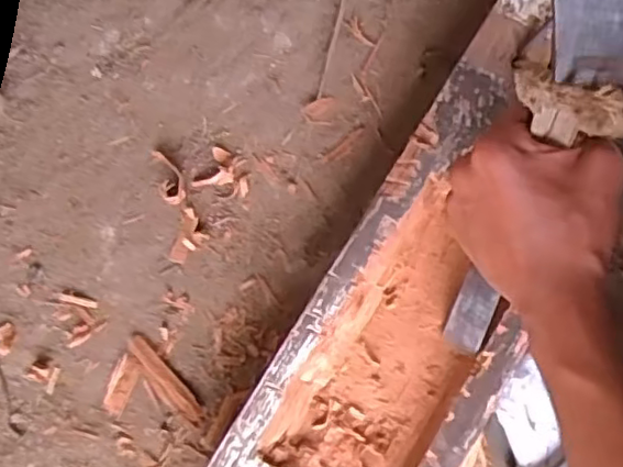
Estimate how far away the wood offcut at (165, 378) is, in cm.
49.4
